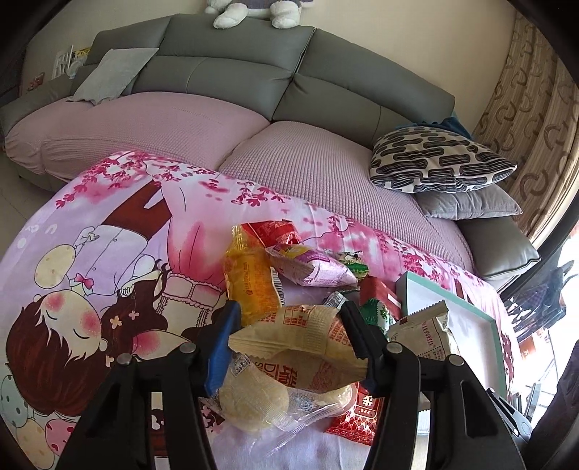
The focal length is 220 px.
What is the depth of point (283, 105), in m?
0.782
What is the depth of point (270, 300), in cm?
17.7
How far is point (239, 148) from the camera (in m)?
0.511
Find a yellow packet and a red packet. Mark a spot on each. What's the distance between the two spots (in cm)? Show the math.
Yellow packet: at (254, 284), depth ≈ 18.4 cm
Red packet: at (372, 287), depth ≈ 24.5 cm
Gap across the image ≈ 12.8 cm
Depth gap = 24.5 − 18.4 = 6.1 cm
Total distance = √(gap across the image² + depth gap²) = √(12.8² + 6.1²) = 14.2 cm
